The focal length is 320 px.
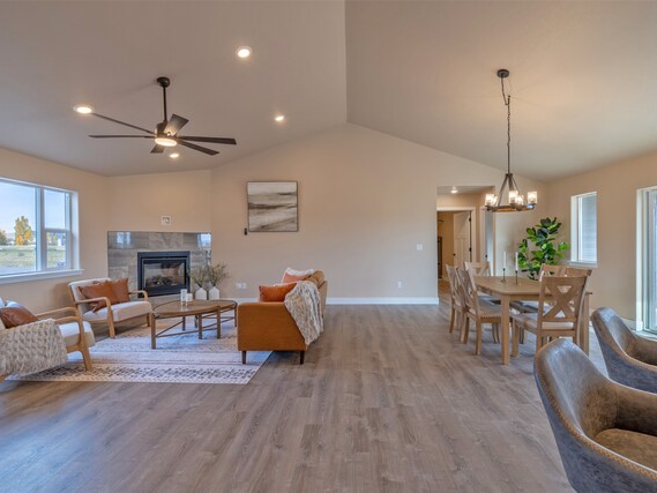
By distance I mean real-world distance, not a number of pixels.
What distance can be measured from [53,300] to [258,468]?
4631mm

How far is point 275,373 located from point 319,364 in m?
0.48

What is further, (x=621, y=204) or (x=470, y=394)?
(x=621, y=204)

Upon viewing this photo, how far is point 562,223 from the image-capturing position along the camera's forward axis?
5786 mm

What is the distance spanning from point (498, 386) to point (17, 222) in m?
6.14

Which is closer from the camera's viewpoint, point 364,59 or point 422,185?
point 364,59

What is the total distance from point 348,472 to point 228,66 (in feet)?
12.8

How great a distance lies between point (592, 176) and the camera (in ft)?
16.5

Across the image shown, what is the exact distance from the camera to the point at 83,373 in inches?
130

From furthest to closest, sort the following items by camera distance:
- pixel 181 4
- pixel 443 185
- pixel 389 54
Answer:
1. pixel 443 185
2. pixel 389 54
3. pixel 181 4

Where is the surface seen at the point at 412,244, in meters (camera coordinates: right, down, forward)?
(1.76, -0.05, 6.51)

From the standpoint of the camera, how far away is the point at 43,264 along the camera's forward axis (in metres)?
4.83

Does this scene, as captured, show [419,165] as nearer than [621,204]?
No

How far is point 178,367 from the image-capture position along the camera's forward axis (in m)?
3.39

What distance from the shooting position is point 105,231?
5865 mm

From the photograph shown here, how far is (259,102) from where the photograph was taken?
4.59 meters

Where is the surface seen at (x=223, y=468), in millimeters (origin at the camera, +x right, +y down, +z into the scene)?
(-596, 1272, 1866)

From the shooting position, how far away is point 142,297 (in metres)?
6.02

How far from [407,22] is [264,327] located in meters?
3.46

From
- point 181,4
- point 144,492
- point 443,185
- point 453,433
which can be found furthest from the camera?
point 443,185

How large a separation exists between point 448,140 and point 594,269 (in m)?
3.24

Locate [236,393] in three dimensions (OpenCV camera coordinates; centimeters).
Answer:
(-79, 127, 280)

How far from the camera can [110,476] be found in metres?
1.84
